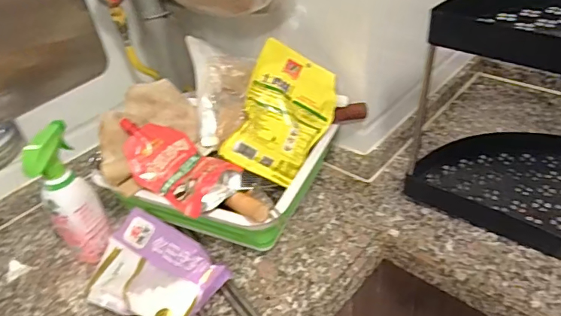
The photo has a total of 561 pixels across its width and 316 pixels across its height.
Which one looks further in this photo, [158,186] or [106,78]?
[106,78]

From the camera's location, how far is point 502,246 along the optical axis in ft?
2.251

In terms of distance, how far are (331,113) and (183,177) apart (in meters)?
0.266

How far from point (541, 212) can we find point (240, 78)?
55.5 centimetres

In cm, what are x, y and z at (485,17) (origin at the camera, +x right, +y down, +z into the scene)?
(30.3, -20.7, 65.6)

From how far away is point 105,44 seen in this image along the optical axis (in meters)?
0.893

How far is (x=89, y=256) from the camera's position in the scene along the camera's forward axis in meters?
0.723

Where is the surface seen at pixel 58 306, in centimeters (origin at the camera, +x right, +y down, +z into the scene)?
(-34.4, 23.0, 68.7)

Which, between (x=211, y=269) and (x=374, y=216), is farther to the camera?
(x=374, y=216)

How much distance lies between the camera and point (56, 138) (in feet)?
2.150

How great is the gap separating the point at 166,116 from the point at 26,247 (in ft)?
1.184

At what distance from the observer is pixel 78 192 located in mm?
681

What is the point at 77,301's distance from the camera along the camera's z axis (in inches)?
27.19

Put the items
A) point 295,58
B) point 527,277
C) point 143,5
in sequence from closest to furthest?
point 527,277
point 295,58
point 143,5

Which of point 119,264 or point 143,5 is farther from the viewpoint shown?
point 143,5

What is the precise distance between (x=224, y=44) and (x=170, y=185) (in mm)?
460

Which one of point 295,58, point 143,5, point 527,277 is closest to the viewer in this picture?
point 527,277

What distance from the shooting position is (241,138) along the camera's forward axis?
0.680 metres

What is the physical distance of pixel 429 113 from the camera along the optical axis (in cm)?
99.2

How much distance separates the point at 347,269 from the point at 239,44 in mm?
590

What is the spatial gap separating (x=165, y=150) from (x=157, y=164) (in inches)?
1.06

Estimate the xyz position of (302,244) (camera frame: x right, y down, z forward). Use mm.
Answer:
(37, 143, 735)

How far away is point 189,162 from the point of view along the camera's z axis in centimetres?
71.3
